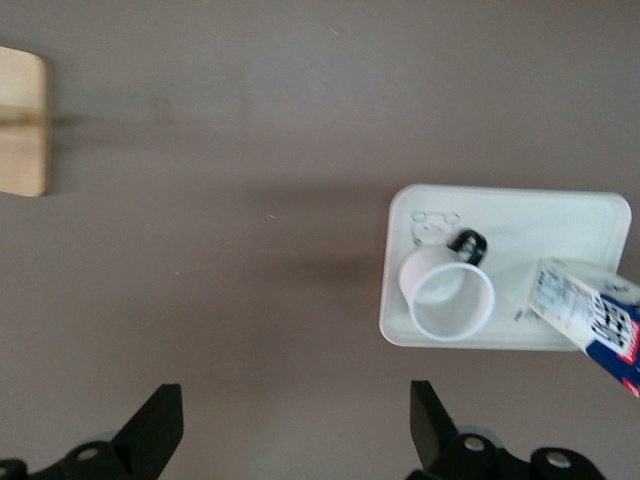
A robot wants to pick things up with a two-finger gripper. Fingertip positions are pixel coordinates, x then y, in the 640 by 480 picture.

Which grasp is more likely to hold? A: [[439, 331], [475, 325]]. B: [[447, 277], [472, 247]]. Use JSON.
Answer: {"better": "B", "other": "finger_hits_object"}

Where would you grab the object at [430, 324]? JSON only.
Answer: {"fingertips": [[392, 294], [423, 289]]}

